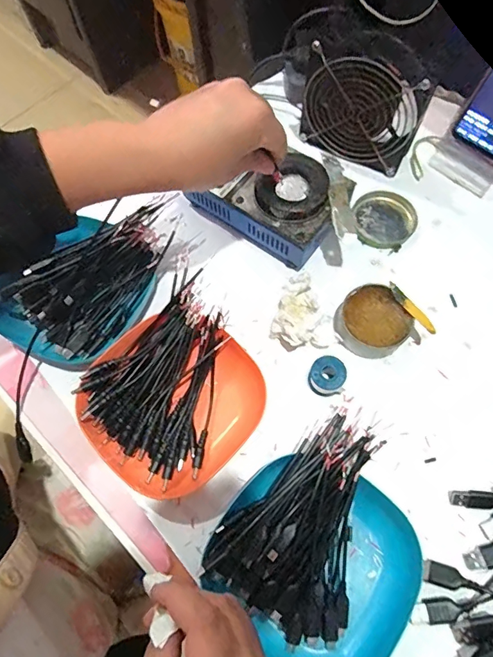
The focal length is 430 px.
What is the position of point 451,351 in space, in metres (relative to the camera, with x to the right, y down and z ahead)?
(0.188, 0.022, 0.399)

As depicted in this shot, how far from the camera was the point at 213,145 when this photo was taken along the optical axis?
0.30 meters

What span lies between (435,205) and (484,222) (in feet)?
0.17

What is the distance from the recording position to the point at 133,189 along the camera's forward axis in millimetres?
300

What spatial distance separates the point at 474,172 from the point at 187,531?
45.6cm

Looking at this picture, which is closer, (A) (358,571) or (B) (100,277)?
(A) (358,571)

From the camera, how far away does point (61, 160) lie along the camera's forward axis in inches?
10.74

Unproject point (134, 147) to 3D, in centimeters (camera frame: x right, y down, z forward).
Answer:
(-7.3, -11.7, 28.2)

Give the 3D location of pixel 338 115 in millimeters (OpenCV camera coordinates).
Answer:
(94, -219, 446)

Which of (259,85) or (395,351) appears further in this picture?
(259,85)

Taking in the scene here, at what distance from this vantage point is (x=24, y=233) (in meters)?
0.32

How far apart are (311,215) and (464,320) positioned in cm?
17.6

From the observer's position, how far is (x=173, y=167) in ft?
0.97

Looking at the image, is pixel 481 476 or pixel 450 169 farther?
pixel 450 169

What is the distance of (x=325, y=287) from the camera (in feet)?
1.41

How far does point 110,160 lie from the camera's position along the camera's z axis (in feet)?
0.92

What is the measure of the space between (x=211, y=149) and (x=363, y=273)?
208 mm

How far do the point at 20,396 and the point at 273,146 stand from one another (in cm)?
30.0

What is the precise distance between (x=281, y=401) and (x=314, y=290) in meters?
0.12

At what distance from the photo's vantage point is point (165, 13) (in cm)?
103.5

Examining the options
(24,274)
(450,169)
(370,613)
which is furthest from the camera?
(450,169)

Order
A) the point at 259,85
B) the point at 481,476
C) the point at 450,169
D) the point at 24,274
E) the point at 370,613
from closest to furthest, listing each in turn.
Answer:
the point at 370,613, the point at 481,476, the point at 24,274, the point at 450,169, the point at 259,85

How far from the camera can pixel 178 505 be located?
1.156 feet
